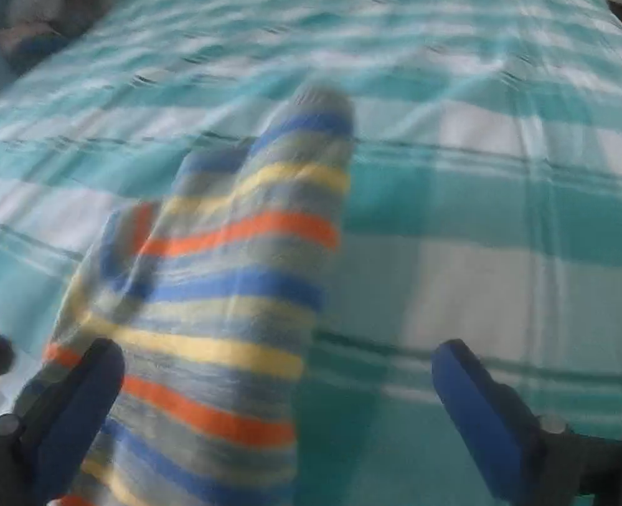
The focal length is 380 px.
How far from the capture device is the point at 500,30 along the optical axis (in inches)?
18.95

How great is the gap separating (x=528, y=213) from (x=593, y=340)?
9.5 centimetres

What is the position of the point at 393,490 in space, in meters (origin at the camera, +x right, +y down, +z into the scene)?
(0.038, 0.103, 0.141)

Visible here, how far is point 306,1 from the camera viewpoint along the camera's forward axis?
768mm

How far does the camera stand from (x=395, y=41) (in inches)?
18.99

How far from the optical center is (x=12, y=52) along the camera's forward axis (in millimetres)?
1300

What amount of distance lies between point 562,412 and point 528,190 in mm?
151

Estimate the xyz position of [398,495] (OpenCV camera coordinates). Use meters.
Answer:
(0.040, 0.105, 0.139)

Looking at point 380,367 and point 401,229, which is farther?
point 401,229

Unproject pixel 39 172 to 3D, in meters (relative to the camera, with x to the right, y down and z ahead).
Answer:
(-0.345, -0.099, 0.392)

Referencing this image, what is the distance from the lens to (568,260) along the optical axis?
0.627 feet

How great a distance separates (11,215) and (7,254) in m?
0.08

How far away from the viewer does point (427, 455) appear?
14.9 centimetres

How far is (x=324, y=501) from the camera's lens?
143 mm

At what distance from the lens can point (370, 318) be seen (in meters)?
0.20

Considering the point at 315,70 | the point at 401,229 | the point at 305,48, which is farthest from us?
the point at 305,48

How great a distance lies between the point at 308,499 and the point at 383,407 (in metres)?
0.06

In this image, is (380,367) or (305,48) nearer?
(380,367)

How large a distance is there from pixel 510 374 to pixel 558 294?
55 mm

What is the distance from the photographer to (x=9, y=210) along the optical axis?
344 millimetres

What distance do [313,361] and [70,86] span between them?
0.81m

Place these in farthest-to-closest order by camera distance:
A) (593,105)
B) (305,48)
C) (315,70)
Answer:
(305,48), (315,70), (593,105)

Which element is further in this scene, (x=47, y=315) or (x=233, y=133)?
(x=233, y=133)
